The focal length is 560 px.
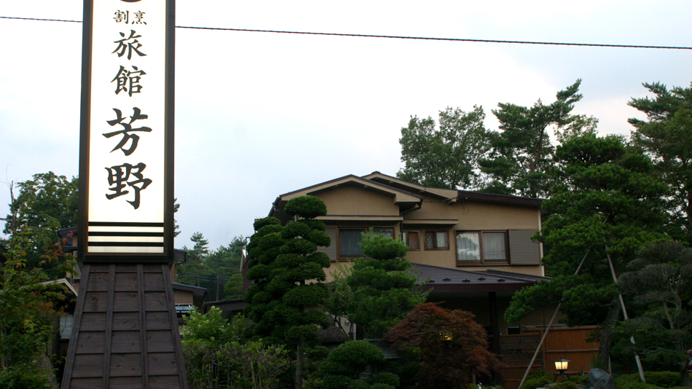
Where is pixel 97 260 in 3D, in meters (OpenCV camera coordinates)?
(-2.99, 0.79, 6.73)

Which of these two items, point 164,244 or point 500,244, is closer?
point 164,244

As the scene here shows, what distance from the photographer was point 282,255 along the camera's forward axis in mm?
12727

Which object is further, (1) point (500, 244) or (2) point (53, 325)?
(1) point (500, 244)

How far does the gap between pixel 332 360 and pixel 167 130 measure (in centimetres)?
574

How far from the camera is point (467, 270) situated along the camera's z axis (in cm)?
1825

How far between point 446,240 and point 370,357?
908 cm

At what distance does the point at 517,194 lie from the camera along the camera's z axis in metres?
32.0

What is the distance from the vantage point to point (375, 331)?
12.6m

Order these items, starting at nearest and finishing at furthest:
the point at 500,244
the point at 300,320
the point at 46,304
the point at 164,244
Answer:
the point at 164,244 < the point at 46,304 < the point at 300,320 < the point at 500,244

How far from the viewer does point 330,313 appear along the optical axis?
1371 cm

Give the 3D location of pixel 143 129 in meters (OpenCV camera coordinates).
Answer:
(-2.60, -0.84, 7.20)

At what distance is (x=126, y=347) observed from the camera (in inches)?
238

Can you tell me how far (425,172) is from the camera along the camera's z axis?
3519 cm

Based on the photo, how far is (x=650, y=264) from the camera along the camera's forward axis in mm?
11422

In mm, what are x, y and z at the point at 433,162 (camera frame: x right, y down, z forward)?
(5440, -1964, 34719)

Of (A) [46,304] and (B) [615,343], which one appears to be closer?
(A) [46,304]

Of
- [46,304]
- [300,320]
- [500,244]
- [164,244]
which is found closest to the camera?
[164,244]

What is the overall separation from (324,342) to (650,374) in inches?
320

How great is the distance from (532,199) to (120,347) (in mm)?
15993

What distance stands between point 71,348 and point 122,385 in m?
0.69

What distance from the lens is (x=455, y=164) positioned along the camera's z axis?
34062 millimetres

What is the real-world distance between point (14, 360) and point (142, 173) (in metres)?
4.30
